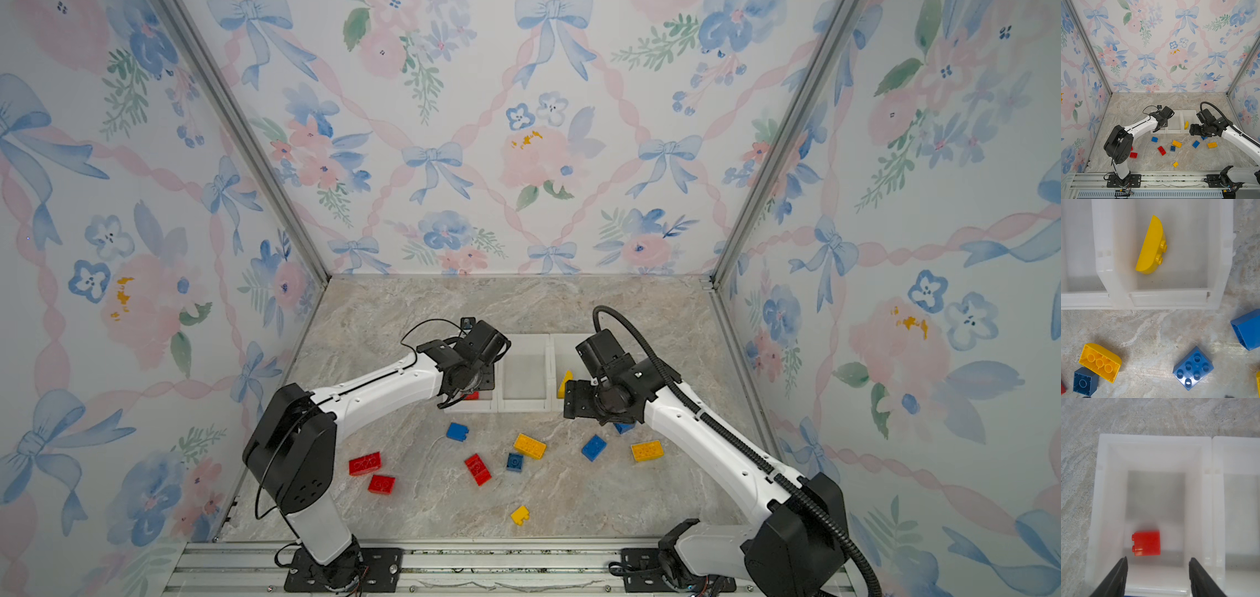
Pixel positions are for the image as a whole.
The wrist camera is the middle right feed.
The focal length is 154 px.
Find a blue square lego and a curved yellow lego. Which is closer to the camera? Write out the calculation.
Blue square lego: at (1193, 367), depth ≈ 21.1 cm
Curved yellow lego: at (1152, 247), depth ≈ 18.8 cm
Compare the depths: 18.8 < 21.1
Closer: curved yellow lego
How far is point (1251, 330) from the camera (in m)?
0.18
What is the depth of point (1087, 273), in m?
0.24
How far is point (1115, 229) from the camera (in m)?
0.15
